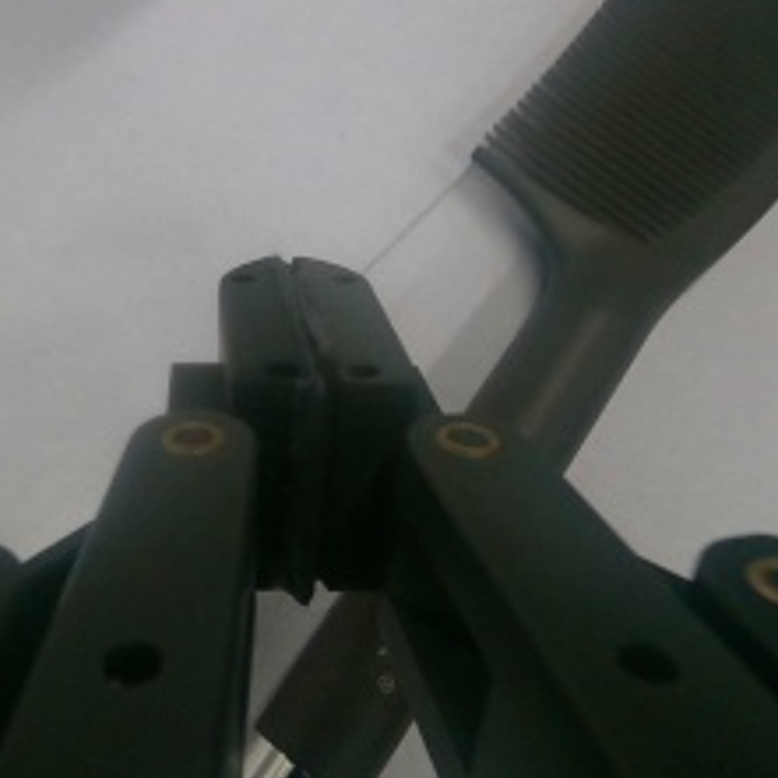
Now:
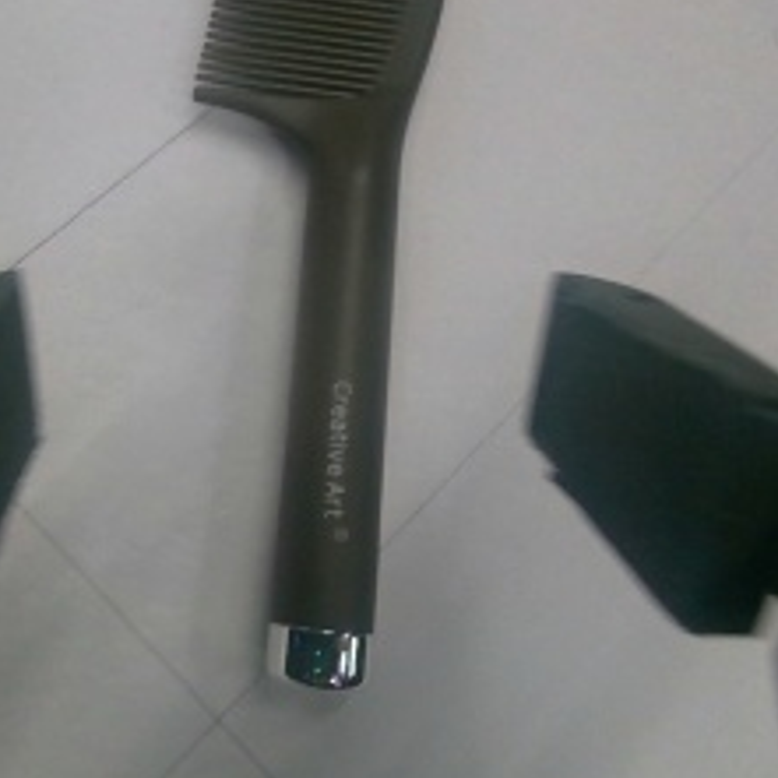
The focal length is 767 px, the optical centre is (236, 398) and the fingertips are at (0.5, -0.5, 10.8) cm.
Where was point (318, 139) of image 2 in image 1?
[574, 260]
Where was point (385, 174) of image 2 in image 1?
[631, 327]
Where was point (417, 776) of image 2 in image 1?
out of view
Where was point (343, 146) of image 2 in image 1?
[593, 277]
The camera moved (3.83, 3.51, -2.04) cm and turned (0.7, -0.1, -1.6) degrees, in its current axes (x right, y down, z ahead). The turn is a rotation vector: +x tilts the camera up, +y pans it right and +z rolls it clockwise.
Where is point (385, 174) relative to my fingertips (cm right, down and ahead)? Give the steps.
Same point in image 1: (631, 327)
Lens distortion: small
Corrected for the turn = (631, 327) rotated by (-0.7, 0.1, 1.6) degrees = (634, 347)
Shift in x = 634 − 385 = 249 px
Pixels from centre = 634 − 236 = 398 px
Depth = (focal length × move right − pixels from centre × move ahead) / shift = (767 × 3.83 − 398 × (-2.04)) / 249 = (2937.61 − (-811.92)) / 249 = 3749.53 / 249 = 15.1 cm
Right of the camera = (x − centre x) × depth / focal length = (385 − 236) × 15.1 / 767 = 2.9 cm
Down from the camera = (y − centre y) × depth / focal length = (174 − 398) × 15.1 / 767 = -4.4 cm
Offset = (right, down, depth) − fingertips = (2.9, -4.4, 15.1) − (0.5, -0.5, 10.8) = (2.4, -3.9, 4.3) cm
Would the fingertips close on that exact spot? no
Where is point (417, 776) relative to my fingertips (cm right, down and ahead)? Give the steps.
Same point in image 1: out of view, so can't triangulate
Estimated depth ≈ 14.8 cm
Right of the camera = (x − centre x) × depth / focal length = (417 − 236) × 14.8 / 767 = 3.5 cm
Down from the camera = (y − centre y) × depth / focal length = (776 − 398) × 14.8 / 767 = 7.3 cm
Offset = (right, down, depth) − fingertips = (3.5, 7.3, 14.8) − (0.5, -0.5, 10.8) = (3.0, 7.8, 4.0) cm
Would the fingertips close on that exact spot? no
